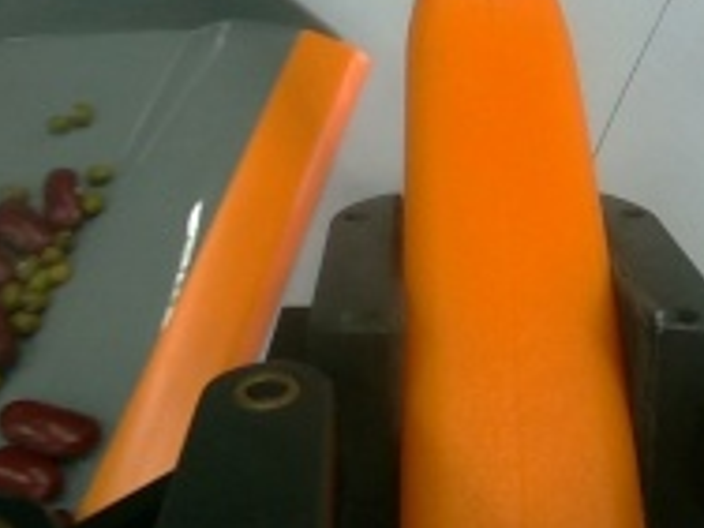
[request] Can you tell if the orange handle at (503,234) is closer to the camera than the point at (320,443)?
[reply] no
